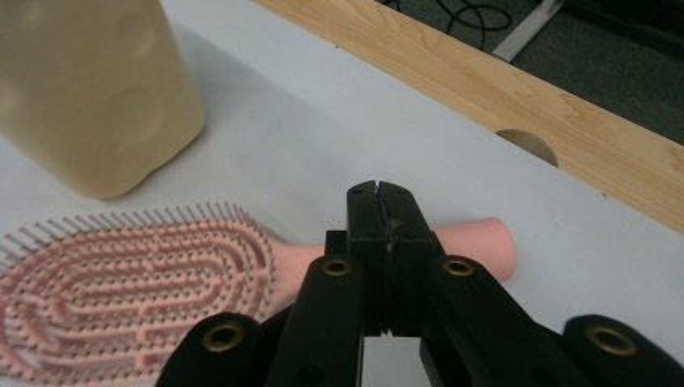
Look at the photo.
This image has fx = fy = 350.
From where the picture was taken, the spot at (662, 200) is about 0.223 m away.
Looking at the spot at (328, 89) and the handle near (484, 242), the one further back is the spot at (328, 89).
Taking the spot at (281, 291) as the reference, the spot at (681, 128) is farther away by 0.911 m.
The spot at (189, 215) lies at roughly 0.184 m from the camera.
From the camera's viewpoint, the farther of the spot at (471, 97) and the spot at (20, 86) is the spot at (471, 97).
